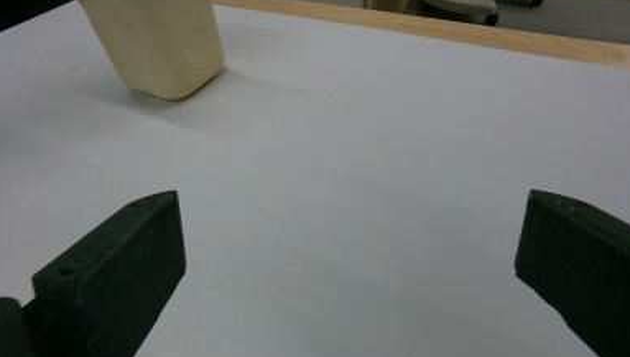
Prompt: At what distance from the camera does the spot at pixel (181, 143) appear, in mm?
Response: It's 286 mm away.

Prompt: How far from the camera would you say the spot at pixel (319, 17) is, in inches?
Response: Its depth is about 18.7 in.

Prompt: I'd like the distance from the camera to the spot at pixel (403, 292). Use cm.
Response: Estimated at 18.7 cm.

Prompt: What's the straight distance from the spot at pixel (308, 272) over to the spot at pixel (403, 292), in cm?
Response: roughly 5.2 cm

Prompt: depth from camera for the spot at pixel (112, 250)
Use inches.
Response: 2.6 in or so.

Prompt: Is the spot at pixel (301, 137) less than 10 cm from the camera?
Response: nope

